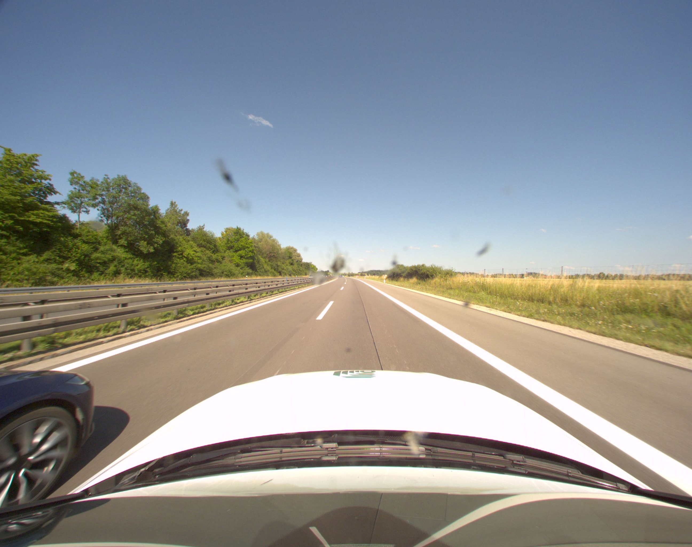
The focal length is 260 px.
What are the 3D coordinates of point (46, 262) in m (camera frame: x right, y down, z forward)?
(-24.88, -0.76, 21.15)

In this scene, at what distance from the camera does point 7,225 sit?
19.8 m

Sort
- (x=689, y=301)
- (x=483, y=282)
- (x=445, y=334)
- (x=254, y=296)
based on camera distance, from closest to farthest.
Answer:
(x=445, y=334)
(x=689, y=301)
(x=254, y=296)
(x=483, y=282)

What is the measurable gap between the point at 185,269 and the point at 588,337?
140ft

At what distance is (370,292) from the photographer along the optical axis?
21580mm

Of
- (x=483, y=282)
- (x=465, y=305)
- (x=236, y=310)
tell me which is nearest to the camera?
(x=236, y=310)

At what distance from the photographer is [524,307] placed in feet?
37.7

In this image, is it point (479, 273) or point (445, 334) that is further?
point (479, 273)

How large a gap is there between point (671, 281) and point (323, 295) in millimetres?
16654

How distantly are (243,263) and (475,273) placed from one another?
170ft

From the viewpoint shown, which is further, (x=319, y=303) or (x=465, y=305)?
(x=319, y=303)

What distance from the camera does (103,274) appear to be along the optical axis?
82.6 ft

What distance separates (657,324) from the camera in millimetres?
6963

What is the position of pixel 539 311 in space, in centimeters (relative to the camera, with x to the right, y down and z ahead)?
(771, 160, 1058)

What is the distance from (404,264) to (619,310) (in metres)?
45.8

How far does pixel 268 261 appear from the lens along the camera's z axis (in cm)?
7960

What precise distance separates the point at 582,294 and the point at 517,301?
286 centimetres

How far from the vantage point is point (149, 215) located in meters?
29.5

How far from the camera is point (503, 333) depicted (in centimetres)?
650

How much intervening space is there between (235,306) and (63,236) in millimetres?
22713

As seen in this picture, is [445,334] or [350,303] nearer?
[445,334]

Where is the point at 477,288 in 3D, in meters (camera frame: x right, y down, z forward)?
(8.88, 1.15, 18.17)

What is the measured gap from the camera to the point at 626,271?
9959mm
